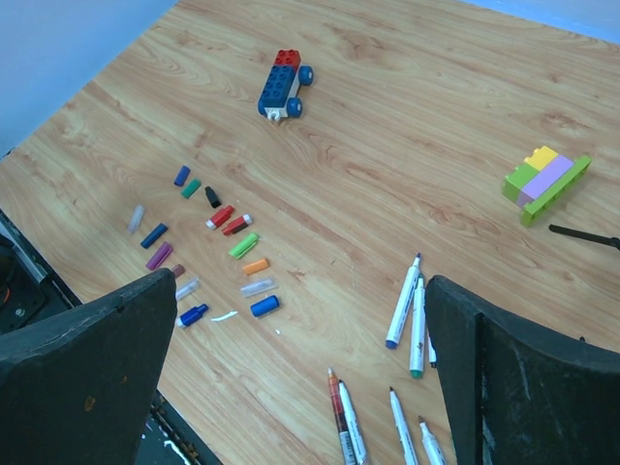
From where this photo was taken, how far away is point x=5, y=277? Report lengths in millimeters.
582 mm
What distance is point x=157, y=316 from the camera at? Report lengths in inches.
5.1 in
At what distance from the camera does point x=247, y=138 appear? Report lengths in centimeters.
62.2 cm
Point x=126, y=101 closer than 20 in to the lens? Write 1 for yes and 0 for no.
0
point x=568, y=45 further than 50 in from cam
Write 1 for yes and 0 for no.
0
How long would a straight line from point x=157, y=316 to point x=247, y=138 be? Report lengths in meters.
0.521 m
